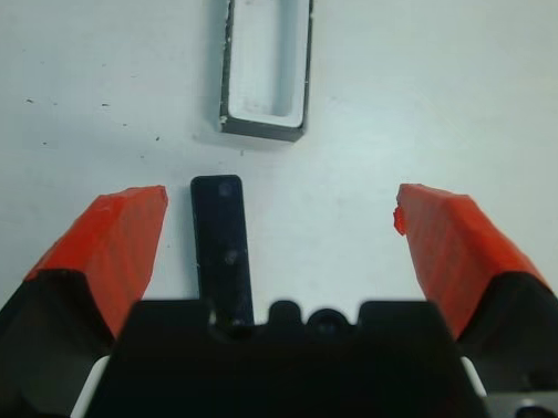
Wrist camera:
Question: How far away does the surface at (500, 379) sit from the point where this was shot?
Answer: about 7.4 centimetres

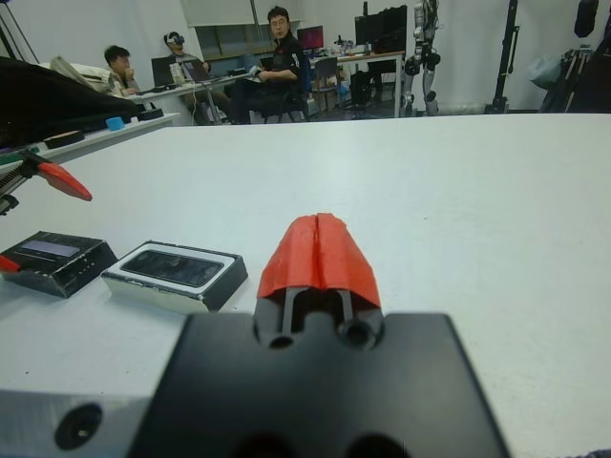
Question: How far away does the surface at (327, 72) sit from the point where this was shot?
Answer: about 275.4 centimetres

